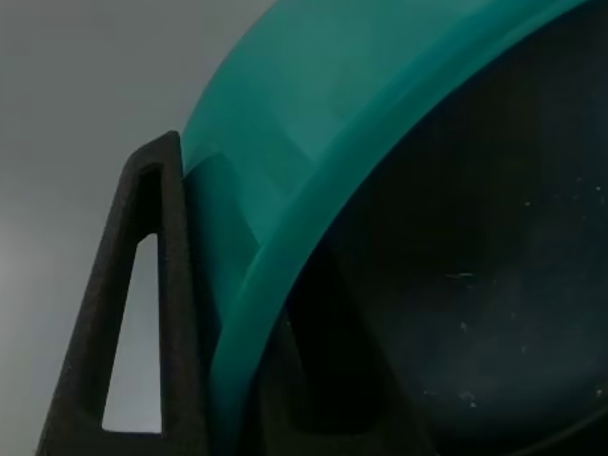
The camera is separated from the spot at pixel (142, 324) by 0.21m.
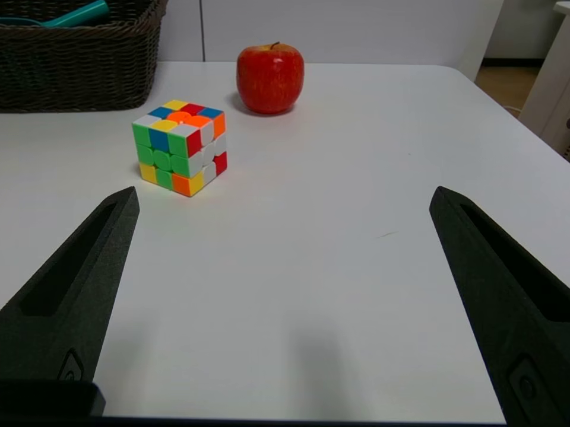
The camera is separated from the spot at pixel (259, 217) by 0.31m.
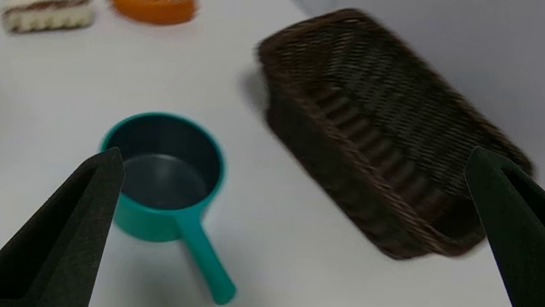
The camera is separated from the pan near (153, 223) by 0.39m.
